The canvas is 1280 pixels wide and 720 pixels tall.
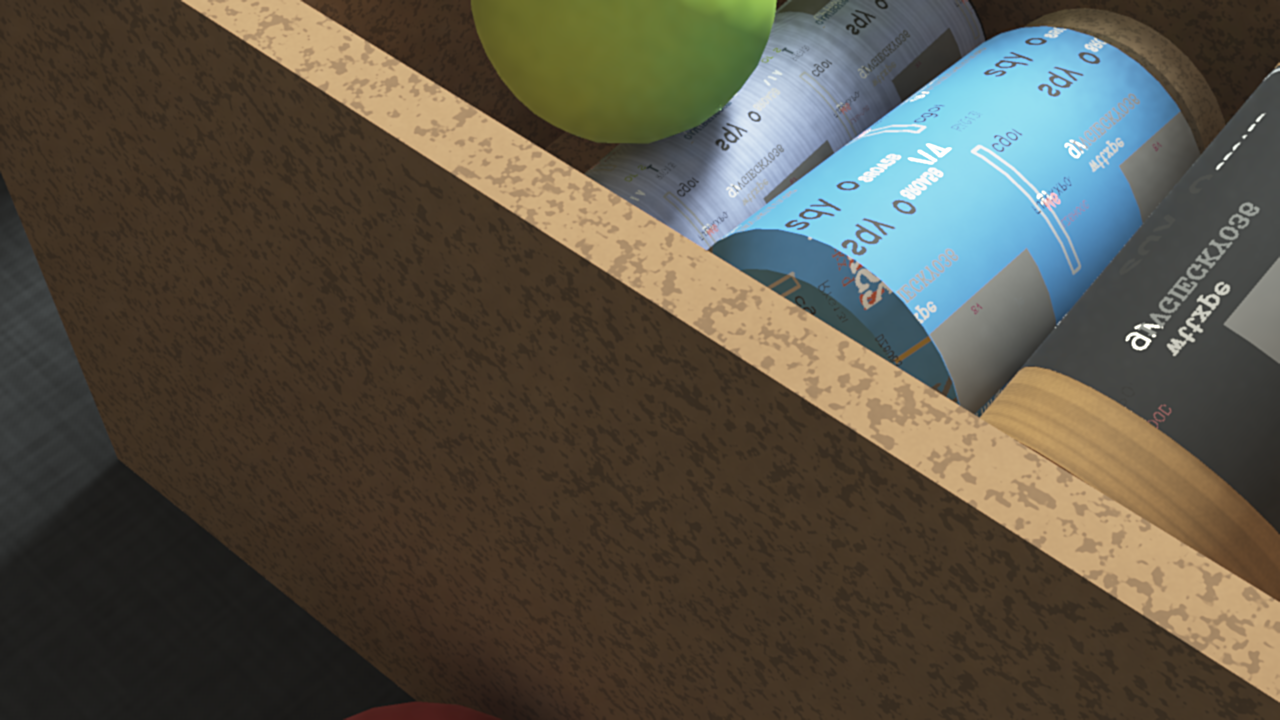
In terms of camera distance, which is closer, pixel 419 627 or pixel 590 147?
pixel 419 627

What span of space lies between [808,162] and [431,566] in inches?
5.49

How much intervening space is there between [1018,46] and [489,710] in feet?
0.65

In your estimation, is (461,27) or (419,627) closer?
(419,627)

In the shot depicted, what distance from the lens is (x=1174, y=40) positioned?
50.5cm

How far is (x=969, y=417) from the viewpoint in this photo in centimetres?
25.7

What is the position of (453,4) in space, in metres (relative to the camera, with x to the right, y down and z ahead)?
(-0.052, -0.098, 0.519)

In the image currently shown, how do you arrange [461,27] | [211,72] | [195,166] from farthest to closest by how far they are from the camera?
[461,27] > [195,166] > [211,72]

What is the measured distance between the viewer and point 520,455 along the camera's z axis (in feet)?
1.11

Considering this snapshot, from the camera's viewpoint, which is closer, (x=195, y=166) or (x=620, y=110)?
(x=195, y=166)

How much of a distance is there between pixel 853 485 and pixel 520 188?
0.07m

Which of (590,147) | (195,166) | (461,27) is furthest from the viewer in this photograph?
(590,147)

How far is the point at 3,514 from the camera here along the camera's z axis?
0.52 meters

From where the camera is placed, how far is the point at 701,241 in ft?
1.46

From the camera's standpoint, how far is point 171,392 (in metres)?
0.45

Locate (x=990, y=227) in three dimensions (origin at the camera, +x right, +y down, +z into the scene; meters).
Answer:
(0.071, -0.027, 0.381)

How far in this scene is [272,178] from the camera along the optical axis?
1.098 ft

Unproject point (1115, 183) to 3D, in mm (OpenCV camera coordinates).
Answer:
(103, -38, 404)

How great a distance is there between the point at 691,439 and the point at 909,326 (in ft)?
0.29

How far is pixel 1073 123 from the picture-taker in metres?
0.41

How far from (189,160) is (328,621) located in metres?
0.17

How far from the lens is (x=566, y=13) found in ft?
1.35

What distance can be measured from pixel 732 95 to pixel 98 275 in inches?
6.05
